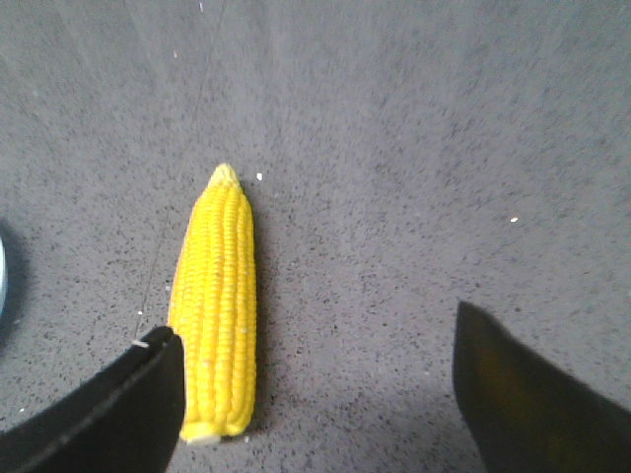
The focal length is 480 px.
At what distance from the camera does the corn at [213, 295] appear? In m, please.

Looks like 0.266 m.

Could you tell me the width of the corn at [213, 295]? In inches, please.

Looks like 1.9 in.

